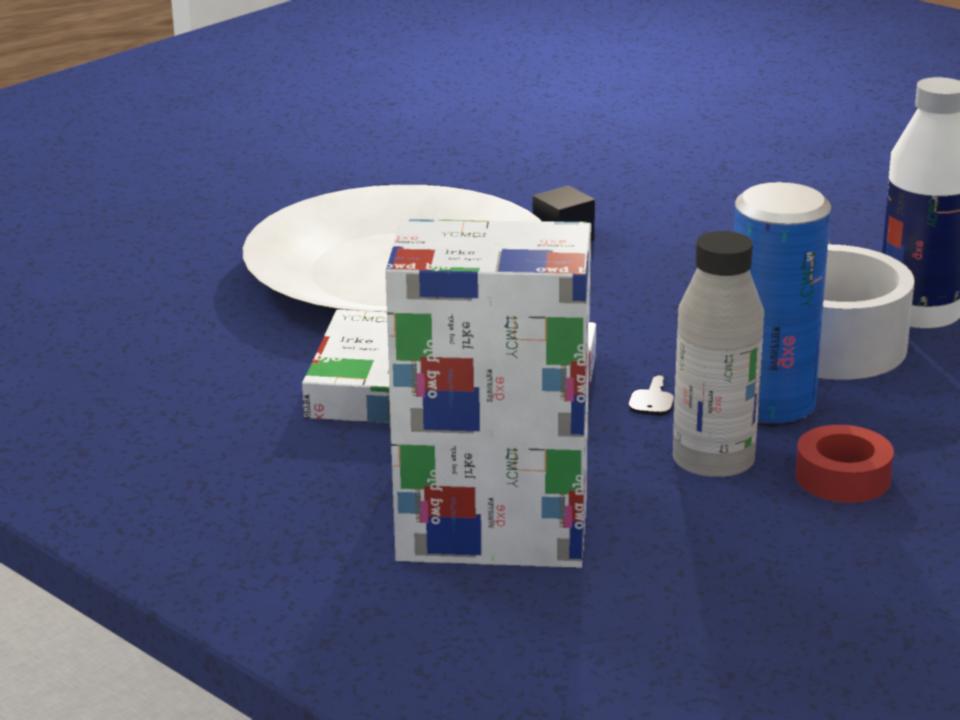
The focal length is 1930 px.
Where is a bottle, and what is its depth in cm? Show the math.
Pixel: (928, 203)
Edges: (921, 80), (921, 327)
Size in pixels = 327 − 80 = 247 px
True size ≈ 15.8 cm
Depth = focal length × true size / size in pixels = 1930 × 15.8 / 247 = 123.5 cm
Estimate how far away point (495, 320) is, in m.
0.93
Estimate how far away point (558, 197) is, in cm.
134.8
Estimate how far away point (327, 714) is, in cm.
88.7
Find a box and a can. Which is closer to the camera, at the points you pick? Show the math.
Box: at (489, 390), depth ≈ 94.7 cm
Can: at (787, 292), depth ≈ 107.6 cm
Comparison: 94.7 < 107.6
Closer: box
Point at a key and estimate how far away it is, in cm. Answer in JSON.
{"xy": [652, 400], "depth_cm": 114.3}
